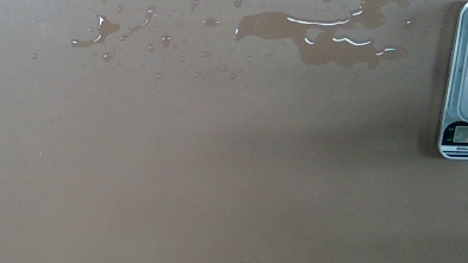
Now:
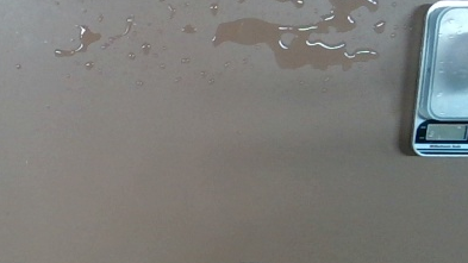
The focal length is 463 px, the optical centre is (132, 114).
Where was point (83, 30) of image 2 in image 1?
[102, 20]
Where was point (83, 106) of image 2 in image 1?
[100, 98]
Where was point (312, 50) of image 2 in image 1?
[338, 46]
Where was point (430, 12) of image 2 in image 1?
[465, 9]
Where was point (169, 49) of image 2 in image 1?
[190, 42]
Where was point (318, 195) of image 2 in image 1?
[338, 196]
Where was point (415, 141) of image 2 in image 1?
[441, 142]
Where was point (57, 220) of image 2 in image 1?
[70, 214]
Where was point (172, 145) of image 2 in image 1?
[189, 141]
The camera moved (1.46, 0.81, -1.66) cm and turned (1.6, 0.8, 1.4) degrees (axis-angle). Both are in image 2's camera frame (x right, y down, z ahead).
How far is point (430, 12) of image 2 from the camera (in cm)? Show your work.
Match in image 1: (465, 9)
Lens distortion: small
Without the rotation = (465, 9) rotated by (-1.6, -0.8, -1.4) degrees = (451, 16)
Parallax in x = 451 - 430 = 21 px
Pixels from centre = 451 - 132 = 319 px
Depth = (focal length * move right - pixels from centre * move ahead) / parallax = (463 * 1.46 - 319 * (-1.66)) / 21 = (675.98 - (-529.54)) / 21 = 1205.52 / 21 = 57.4 cm
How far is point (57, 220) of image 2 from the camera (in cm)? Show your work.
Match in image 1: (70, 214)
Lens distortion: small
Without the rotation = (70, 214) rotated by (-1.6, -0.8, -1.4) degrees = (66, 229)
Parallax in x = 66 - 57 = 9 px, too small to triangulate
Estimated depth ~ 66.1 cm
